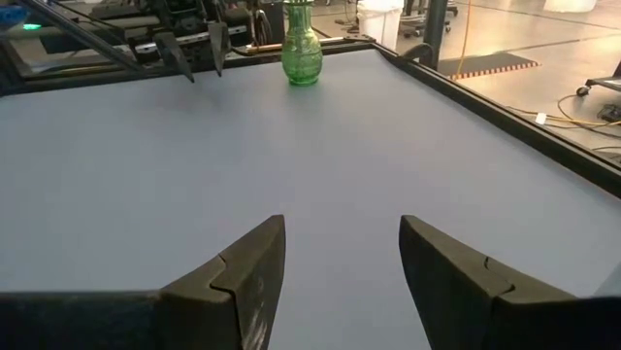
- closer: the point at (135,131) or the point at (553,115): the point at (135,131)
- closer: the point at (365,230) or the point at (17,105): the point at (365,230)
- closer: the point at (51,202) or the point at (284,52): the point at (51,202)
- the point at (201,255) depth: 24.8 centimetres
